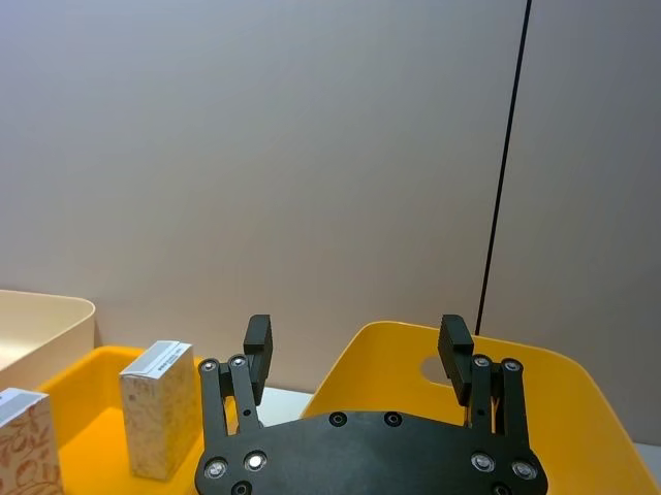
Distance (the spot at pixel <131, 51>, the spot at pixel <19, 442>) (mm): 379
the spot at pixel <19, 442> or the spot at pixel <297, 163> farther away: spot at pixel <297, 163>
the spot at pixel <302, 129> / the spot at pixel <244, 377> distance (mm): 327
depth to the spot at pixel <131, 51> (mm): 432
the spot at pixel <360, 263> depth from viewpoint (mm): 447
